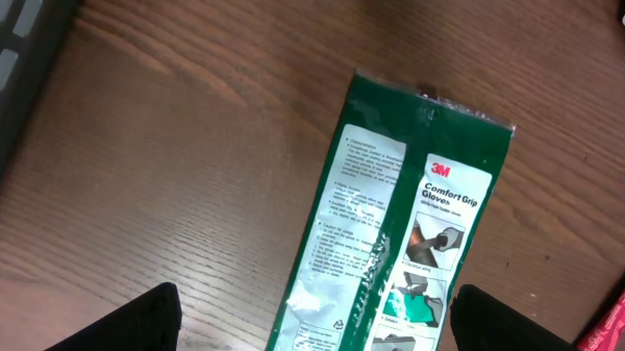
Q: Lateral shift needed to align the end effector with the green glove pack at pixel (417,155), in cm?
A: 8.1 to the right
Q: Distance the end effector must still advance to draw even with the green glove pack, in cm?
A: 17.6
